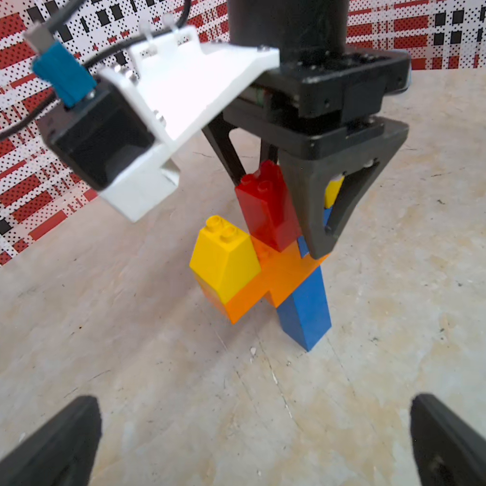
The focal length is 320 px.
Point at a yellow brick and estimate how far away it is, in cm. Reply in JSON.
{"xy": [225, 262], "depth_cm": 17.8}
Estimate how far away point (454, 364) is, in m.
0.24
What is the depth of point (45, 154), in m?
0.57
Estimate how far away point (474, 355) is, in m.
0.24
